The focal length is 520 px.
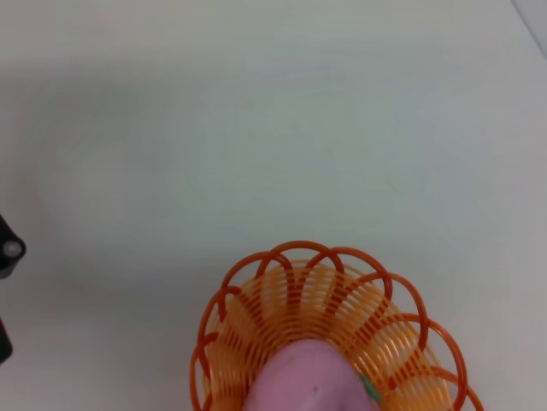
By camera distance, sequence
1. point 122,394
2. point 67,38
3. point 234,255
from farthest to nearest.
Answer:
1. point 67,38
2. point 234,255
3. point 122,394

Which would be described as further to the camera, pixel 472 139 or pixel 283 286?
pixel 472 139

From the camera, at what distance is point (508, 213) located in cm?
34.3

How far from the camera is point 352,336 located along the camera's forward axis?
10.53 inches

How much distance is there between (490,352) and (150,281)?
192mm

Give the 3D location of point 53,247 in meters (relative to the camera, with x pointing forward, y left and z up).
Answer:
(0.282, 0.122, -0.022)

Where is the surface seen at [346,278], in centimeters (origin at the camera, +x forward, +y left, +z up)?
(26.4, -3.5, -3.7)

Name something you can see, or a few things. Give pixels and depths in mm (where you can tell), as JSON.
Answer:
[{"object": "basket", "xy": [256, 266], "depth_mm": 271}, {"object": "peach", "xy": [308, 377]}]

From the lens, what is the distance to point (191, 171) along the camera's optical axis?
1.048ft

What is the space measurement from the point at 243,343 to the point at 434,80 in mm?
252

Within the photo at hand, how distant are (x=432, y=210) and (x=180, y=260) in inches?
6.38

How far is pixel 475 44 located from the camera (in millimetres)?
420

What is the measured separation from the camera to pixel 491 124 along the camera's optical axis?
0.379 metres

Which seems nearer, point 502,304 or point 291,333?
point 291,333

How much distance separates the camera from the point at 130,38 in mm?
364

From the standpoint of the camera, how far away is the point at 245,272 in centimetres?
26.9

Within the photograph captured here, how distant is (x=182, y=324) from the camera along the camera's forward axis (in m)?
0.273

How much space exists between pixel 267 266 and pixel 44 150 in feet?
0.511
